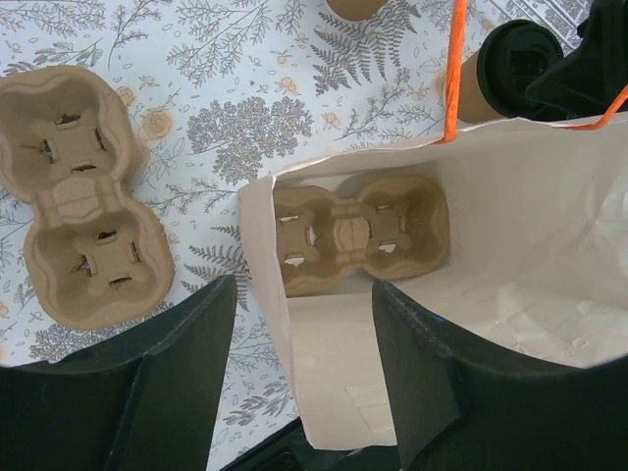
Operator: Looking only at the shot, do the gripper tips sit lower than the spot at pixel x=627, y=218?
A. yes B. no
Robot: A
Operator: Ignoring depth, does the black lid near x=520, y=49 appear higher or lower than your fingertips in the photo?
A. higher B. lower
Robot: A
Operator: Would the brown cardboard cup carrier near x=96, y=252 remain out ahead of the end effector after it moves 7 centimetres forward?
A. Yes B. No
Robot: A
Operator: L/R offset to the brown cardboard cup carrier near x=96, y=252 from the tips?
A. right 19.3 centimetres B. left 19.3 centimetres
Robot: B
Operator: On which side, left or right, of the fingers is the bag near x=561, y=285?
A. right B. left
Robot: A
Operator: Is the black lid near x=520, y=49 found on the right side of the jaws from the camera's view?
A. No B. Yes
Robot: B
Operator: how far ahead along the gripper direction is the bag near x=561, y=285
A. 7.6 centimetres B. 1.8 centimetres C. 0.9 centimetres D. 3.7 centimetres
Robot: A
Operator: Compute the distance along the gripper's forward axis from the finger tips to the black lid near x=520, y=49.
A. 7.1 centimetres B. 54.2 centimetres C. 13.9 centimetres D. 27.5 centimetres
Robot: D
